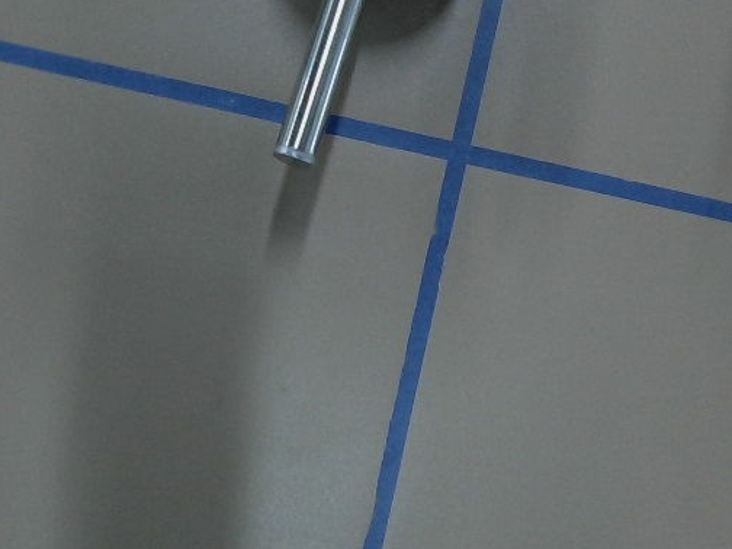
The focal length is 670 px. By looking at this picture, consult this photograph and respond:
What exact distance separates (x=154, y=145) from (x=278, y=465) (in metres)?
0.17

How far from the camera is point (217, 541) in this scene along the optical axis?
0.35 meters

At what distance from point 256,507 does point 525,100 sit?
0.821 feet

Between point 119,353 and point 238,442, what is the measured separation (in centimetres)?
7.5

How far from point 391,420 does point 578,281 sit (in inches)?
4.78

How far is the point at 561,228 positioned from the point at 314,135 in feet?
0.47

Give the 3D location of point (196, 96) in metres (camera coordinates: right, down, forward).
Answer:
(-0.085, -0.089, 0.336)

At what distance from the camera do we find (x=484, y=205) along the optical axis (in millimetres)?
346

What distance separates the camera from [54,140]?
1.094 ft

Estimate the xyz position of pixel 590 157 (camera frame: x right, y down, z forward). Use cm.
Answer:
(11.6, -6.1, 34.7)

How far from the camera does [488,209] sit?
346mm

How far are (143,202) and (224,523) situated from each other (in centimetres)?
16.8

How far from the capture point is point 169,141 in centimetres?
33.6

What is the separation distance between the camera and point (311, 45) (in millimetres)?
292

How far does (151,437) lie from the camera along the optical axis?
1.124 feet

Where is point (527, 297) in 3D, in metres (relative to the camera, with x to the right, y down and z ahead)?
(0.084, 0.012, 0.349)

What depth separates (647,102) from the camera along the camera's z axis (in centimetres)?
34.7

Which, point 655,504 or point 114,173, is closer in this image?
point 114,173

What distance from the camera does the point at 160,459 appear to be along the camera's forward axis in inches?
13.51
